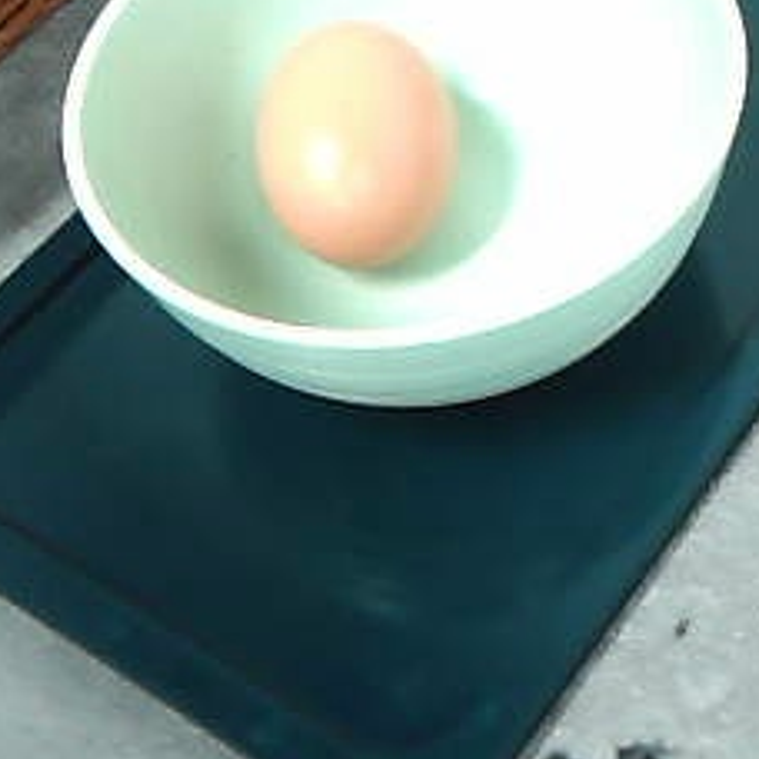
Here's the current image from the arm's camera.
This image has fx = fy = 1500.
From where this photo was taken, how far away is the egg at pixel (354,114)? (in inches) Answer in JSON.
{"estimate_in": 12.5}

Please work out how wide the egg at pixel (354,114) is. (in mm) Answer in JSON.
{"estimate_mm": 42}

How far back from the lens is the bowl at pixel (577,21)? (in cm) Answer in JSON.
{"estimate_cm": 34.0}

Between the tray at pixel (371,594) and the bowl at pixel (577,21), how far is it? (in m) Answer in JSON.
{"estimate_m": 0.137}

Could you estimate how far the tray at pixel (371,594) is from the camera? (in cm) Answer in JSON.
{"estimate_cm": 30.3}

